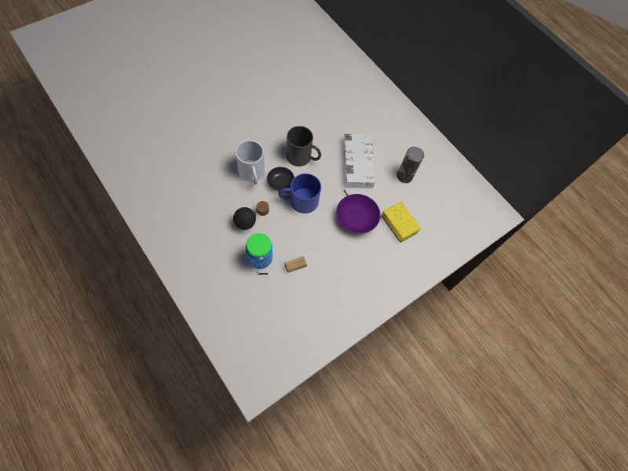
- Roughly how far is the mug near [300, 140] from the spot at [63, 228] in the actual scene?
- 1.29 metres
- Work out how far the bowl near [279, 178] is from the camera's viewpoint.
- 1.44 metres
- Checking: how far is the box near [359, 161] from my camera right now?
- 1.45 metres
- What is the depth value of the mug near [300, 140]?
- 1.47 metres
